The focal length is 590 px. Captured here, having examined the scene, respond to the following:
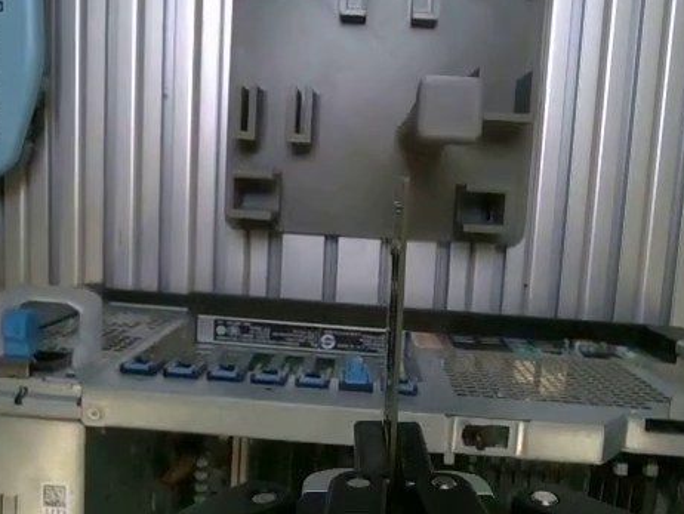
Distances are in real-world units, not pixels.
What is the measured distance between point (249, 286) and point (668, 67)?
1.069 feet

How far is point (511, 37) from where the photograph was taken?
0.39 metres

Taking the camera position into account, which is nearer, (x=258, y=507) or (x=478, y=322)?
(x=258, y=507)

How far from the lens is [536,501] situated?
3.95 inches

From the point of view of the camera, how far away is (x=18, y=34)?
0.36 metres

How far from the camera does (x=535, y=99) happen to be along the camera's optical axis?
1.172 ft

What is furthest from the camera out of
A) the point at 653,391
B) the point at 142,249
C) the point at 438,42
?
the point at 142,249

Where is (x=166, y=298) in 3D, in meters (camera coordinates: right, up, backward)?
(-0.123, -0.029, -0.410)

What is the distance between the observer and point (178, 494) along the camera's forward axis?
394mm

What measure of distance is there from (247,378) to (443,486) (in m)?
0.18

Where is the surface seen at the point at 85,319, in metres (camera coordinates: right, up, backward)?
(-0.123, -0.030, -0.279)

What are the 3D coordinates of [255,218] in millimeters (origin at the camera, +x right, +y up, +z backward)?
(-55, 25, -375)

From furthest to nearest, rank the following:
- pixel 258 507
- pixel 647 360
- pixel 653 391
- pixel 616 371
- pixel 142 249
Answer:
pixel 142 249 → pixel 647 360 → pixel 616 371 → pixel 653 391 → pixel 258 507

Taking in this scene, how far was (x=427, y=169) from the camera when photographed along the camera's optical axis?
0.40 meters

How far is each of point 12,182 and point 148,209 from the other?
9.9 cm

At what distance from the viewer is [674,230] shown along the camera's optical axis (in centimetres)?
40.4

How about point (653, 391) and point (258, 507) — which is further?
point (653, 391)

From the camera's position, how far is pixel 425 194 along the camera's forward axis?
40.0cm

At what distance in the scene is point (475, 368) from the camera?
0.32m

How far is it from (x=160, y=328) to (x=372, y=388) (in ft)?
0.51

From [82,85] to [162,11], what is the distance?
7.5cm

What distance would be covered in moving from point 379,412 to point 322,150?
0.21 metres

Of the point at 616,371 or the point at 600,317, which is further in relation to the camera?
the point at 600,317
